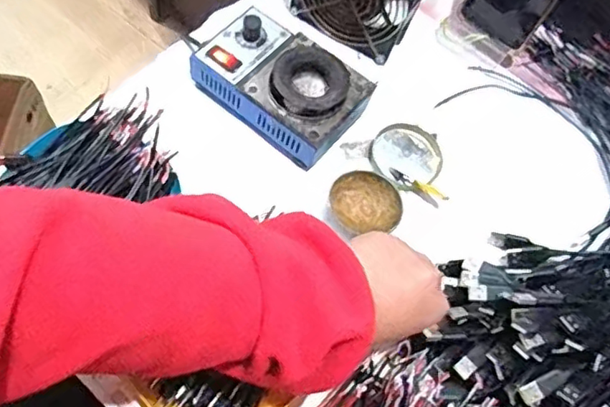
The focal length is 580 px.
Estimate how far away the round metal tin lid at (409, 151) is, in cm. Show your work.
Endpoints: (368, 157), (442, 157)
Physical size ≈ 7.1 cm
Apparent size = 442 − 368 = 74 px
Distance from the camera = focal length × physical size ÷ apparent size = 580 × 7.1 ÷ 74 = 55.6 cm
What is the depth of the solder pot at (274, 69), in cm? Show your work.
Endpoints: (218, 33), (345, 131)
Physical size ≈ 15.1 cm
Apparent size = √((345 − 218)² + (131 − 33)²) = 160 px
Distance from the camera = focal length × physical size ÷ apparent size = 580 × 15.1 ÷ 160 = 54.7 cm
